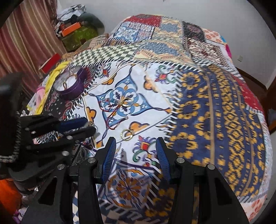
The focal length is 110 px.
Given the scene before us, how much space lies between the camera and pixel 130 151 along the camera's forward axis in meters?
0.153

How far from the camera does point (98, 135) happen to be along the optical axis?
0.170m

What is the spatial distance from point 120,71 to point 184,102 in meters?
0.147

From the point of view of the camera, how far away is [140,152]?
149 mm

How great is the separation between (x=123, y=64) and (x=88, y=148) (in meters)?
0.191

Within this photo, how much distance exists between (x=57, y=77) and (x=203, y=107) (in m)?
0.448

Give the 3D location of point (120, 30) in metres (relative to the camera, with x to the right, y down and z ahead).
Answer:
(-0.079, -0.467, 0.457)

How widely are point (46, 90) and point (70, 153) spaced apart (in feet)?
1.742

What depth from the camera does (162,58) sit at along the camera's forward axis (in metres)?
0.227

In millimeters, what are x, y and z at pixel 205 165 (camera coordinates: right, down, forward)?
(68, 49, 77)

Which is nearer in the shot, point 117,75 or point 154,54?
point 117,75

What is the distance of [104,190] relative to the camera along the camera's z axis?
4.53 inches

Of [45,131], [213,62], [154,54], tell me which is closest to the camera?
[45,131]

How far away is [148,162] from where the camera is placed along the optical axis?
0.419 ft

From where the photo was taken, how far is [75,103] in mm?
216

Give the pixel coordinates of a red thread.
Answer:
[115, 110]

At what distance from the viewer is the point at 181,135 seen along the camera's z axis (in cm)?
12.5

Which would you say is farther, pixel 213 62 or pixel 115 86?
pixel 213 62
